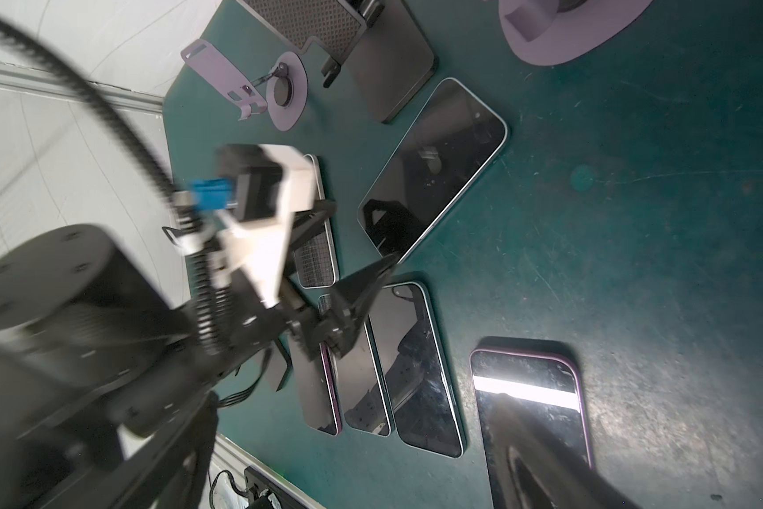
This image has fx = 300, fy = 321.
- measured fingertip distance to the black phone stand @ (392, 67) (centimetres): 26.2
